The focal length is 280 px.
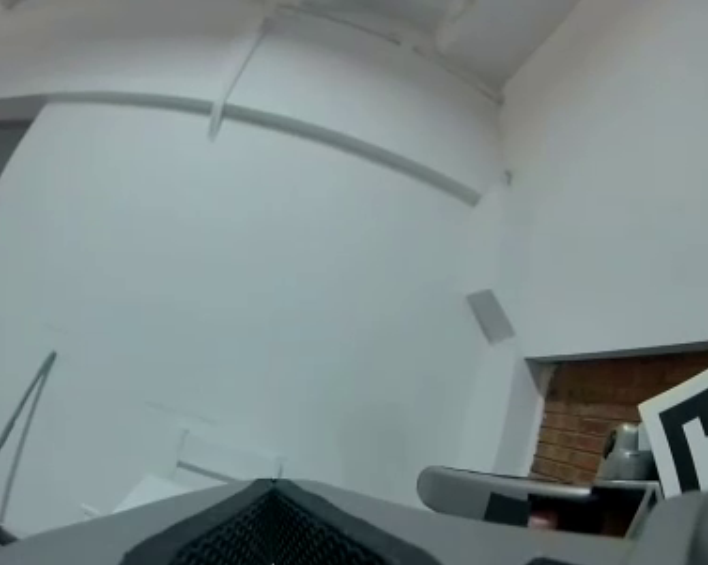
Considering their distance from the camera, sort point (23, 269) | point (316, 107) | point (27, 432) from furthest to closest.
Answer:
point (316, 107), point (23, 269), point (27, 432)

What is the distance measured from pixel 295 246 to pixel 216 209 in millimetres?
328

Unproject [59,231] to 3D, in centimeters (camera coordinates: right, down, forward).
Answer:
(-109.7, -26.9, 73.3)

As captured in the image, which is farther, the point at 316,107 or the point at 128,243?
the point at 316,107

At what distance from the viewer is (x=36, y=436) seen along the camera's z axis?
1.601 feet

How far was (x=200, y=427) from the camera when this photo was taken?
73.4 cm

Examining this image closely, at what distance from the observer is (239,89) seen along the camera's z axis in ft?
3.688

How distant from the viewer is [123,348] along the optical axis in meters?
0.715

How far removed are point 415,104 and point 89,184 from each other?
1.563 m

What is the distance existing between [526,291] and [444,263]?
0.369 metres

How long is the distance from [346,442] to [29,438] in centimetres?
120.0

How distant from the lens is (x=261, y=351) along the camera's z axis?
88.0 cm

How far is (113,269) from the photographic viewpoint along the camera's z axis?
777 mm

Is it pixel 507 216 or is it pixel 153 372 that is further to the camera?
pixel 507 216

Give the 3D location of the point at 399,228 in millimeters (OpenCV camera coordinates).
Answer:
(184, -222, 1209)

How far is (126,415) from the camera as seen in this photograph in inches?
25.74

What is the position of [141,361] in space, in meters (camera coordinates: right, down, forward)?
(-0.687, 0.241, 0.728)

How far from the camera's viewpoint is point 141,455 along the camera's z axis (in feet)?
2.072

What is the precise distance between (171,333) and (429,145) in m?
1.374

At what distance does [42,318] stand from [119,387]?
42.9 centimetres

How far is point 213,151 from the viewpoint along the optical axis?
1.043m

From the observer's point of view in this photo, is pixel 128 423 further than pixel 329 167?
No

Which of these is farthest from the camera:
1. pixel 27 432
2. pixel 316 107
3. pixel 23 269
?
pixel 316 107
